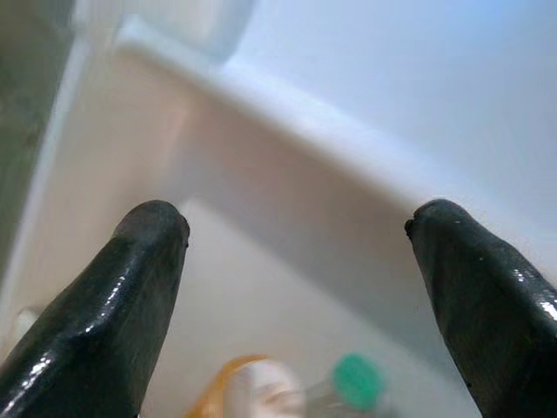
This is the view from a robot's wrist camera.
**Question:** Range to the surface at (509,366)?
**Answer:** I'd estimate 63 millimeters.

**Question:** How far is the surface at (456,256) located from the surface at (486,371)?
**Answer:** I get 23 millimeters.

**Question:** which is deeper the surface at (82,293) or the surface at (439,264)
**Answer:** The surface at (439,264) lies farther out.

